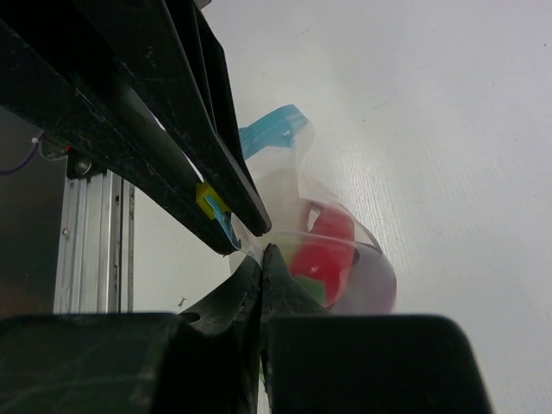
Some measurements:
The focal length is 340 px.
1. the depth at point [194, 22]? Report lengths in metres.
0.114 metres
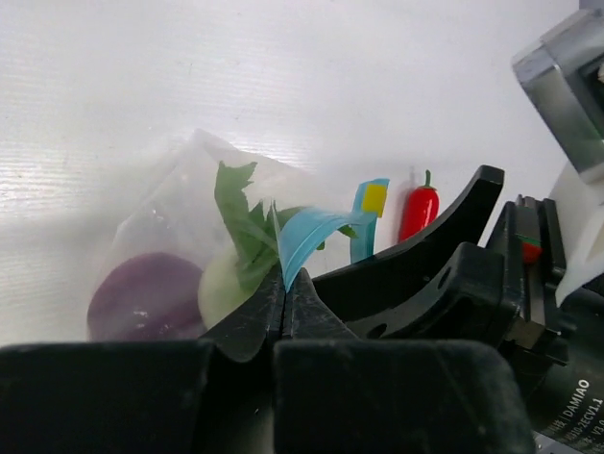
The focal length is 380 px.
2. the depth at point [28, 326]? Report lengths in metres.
0.240 metres
